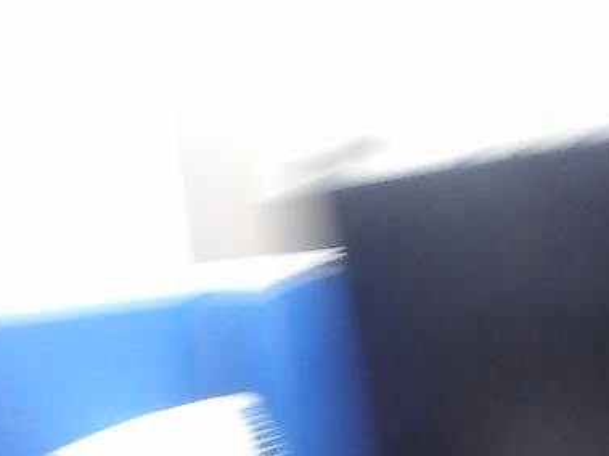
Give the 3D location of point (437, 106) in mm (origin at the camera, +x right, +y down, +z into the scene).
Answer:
(187, -170, 1035)

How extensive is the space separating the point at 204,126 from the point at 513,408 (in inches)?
39.70

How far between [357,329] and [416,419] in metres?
0.09

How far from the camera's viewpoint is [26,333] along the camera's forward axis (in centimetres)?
72.9

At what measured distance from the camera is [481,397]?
515mm

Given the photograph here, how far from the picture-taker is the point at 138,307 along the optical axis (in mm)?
763

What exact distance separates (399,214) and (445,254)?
0.175 ft

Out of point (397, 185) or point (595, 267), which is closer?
point (595, 267)

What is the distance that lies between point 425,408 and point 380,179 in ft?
0.60

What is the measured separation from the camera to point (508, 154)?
1.602 ft

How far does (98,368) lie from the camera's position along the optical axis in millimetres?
753

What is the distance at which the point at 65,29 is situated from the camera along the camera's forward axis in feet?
4.48

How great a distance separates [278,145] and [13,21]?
1.702 ft

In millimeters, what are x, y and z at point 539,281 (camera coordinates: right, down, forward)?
(153, 35, 472)

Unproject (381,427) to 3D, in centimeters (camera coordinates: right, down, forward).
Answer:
(6.4, 16.6, 59.7)

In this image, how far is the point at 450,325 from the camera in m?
0.53

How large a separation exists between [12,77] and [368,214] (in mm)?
976

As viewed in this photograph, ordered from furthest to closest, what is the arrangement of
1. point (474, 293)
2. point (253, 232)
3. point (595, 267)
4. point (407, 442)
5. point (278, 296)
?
point (253, 232) > point (278, 296) > point (407, 442) > point (474, 293) > point (595, 267)

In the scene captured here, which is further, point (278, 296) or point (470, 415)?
point (278, 296)

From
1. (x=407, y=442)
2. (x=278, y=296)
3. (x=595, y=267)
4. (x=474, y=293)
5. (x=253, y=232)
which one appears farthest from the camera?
(x=253, y=232)

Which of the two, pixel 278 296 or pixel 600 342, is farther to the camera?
pixel 278 296

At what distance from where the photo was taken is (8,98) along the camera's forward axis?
133.2 centimetres

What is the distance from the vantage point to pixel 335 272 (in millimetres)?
626
